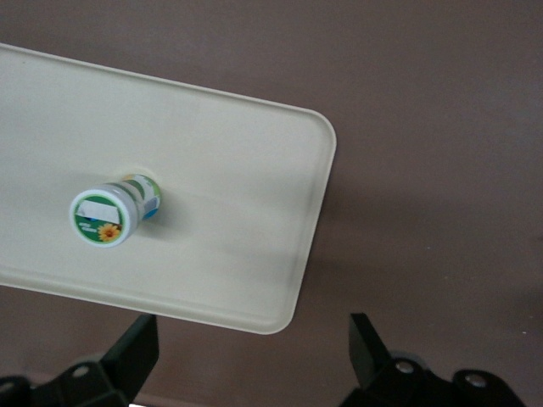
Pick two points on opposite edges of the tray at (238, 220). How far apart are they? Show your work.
Real span ≈ 27.4 cm
Edges: (122, 307), (171, 81)
Apparent span = √((171 - 122)² + (307 - 81)²) = 231 px
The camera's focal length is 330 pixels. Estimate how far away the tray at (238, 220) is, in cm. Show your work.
Distance = focal length × real span / apparent span = 330 × 27.4 / 231 = 39.1 cm
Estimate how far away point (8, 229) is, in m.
0.38
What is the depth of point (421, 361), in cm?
42.0
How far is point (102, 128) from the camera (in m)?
0.35
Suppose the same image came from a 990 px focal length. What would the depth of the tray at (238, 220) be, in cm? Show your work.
Distance = focal length × real span / apparent span = 990 × 27.4 / 231 = 117.4 cm
